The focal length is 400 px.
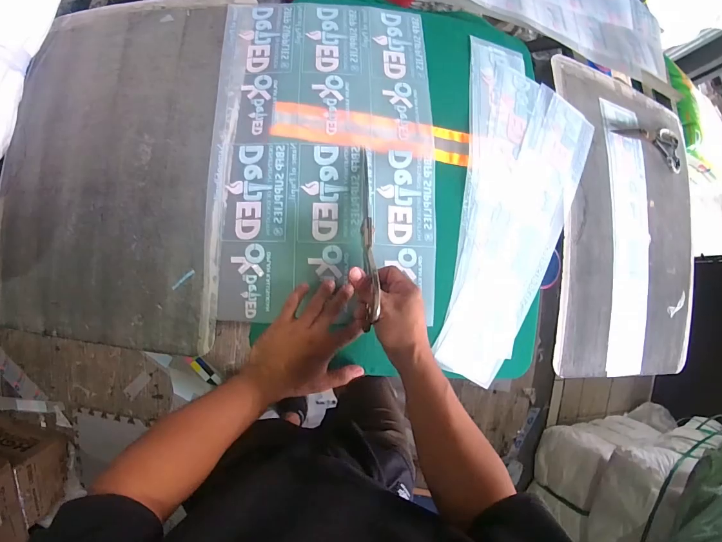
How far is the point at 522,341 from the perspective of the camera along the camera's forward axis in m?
0.55

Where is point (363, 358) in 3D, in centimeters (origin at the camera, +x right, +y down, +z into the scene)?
(0.5, 11.5, 51.6)

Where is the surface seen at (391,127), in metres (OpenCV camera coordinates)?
(0.045, -0.195, 0.518)

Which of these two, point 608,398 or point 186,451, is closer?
point 186,451

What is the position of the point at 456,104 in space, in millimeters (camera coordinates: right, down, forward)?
(146, -245, 539)

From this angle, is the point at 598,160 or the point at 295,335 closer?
the point at 295,335

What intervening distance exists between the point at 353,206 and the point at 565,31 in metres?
0.54

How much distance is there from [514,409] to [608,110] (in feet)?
3.91

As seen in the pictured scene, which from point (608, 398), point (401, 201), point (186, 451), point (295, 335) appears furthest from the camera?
point (608, 398)

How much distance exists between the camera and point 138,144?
460 mm

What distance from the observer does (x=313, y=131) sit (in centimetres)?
50.1

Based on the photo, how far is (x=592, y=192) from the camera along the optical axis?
0.58m

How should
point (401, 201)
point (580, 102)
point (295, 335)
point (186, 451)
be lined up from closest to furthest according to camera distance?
1. point (186, 451)
2. point (295, 335)
3. point (401, 201)
4. point (580, 102)

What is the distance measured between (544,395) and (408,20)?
4.748 feet

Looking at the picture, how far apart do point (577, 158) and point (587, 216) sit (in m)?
0.10

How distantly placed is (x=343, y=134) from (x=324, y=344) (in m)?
0.27

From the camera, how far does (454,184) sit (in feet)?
1.75

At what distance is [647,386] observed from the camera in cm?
179.0

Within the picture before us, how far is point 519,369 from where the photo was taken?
555 mm

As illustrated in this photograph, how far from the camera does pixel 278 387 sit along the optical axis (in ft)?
1.45

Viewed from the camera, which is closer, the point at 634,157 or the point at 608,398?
the point at 634,157

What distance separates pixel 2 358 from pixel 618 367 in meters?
2.00

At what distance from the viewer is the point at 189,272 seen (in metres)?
0.47
